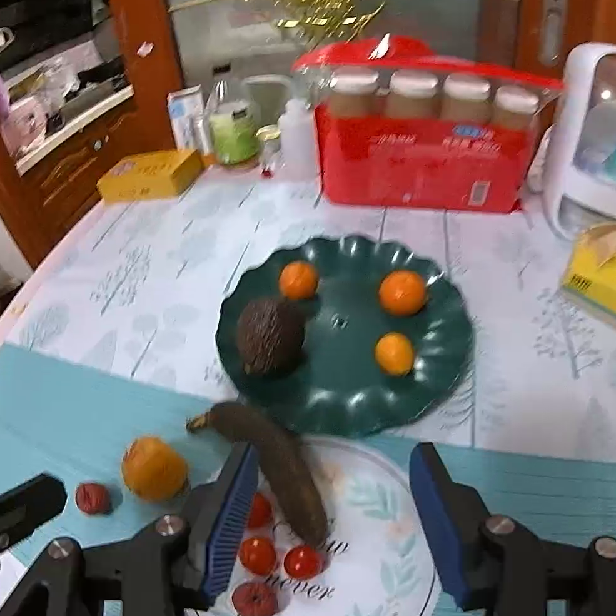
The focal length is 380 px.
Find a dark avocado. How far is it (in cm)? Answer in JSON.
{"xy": [269, 334], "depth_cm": 31.4}
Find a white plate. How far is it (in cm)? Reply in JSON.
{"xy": [382, 585], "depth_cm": 24.0}
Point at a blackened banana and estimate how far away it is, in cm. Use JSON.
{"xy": [272, 459], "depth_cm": 27.3}
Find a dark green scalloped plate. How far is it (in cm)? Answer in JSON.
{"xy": [419, 397], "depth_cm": 30.8}
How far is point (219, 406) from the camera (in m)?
0.309
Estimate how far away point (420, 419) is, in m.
0.319
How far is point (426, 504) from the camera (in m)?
0.098
